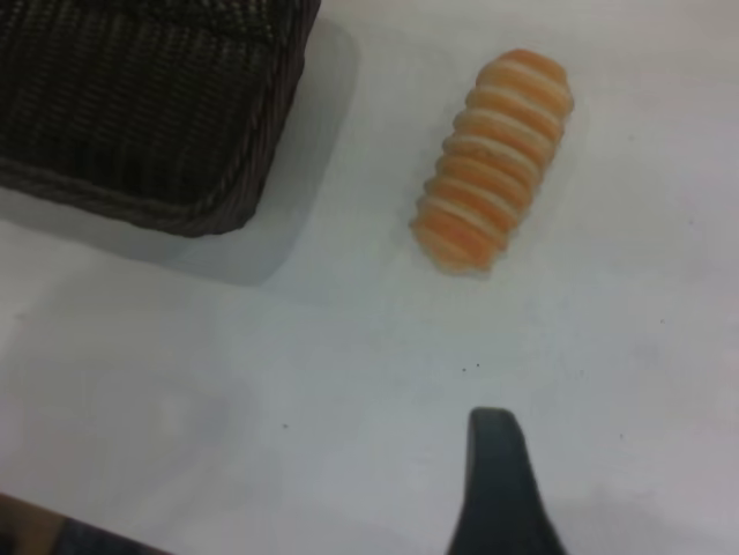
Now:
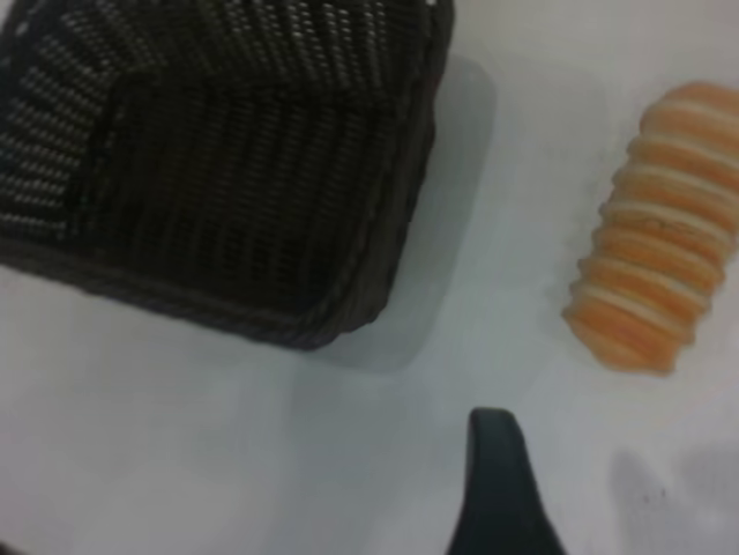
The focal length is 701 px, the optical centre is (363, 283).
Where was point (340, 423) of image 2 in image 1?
[208, 319]
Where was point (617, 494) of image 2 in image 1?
[443, 370]
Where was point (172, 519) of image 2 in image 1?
[33, 408]
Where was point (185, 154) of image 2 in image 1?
[63, 69]
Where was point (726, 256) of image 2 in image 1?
[534, 184]
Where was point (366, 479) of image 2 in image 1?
[231, 366]
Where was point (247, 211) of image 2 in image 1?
[126, 126]
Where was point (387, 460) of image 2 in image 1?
[251, 349]
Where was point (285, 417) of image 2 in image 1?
[155, 314]
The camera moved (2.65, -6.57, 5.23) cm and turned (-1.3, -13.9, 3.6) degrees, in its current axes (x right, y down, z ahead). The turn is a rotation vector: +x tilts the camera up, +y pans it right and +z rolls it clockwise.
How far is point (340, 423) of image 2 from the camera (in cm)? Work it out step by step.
In image 1: (208, 319)
Lens distortion: small
With the camera's turn undone = (208, 319) rotated by (1.3, 13.9, -3.6) degrees = (382, 307)
Disparity in y = 307 - 423 = -116 px
Pixels from centre = 307 - 283 = 24 px
Depth = (focal length * move down - pixels from centre * move ahead) / disparity = (701 * (-6.57) - 24 * 5.23) / (-116) = (-4605.57 - 125.52) / (-116) = -4731.09 / (-116) = 40.8 cm
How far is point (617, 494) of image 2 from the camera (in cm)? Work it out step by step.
In image 1: (443, 370)
Lens distortion: small
With the camera's turn undone = (443, 370) rotated by (1.3, 13.9, -3.6) degrees = (629, 348)
Disparity in y = 348 - 494 = -146 px
Pixels from centre = 348 - 283 = 65 px
Depth = (focal length * move down - pixels from centre * move ahead) / disparity = (701 * (-6.57) - 65 * 5.23) / (-146) = (-4605.57 - 339.95) / (-146) = -4945.52 / (-146) = 33.9 cm
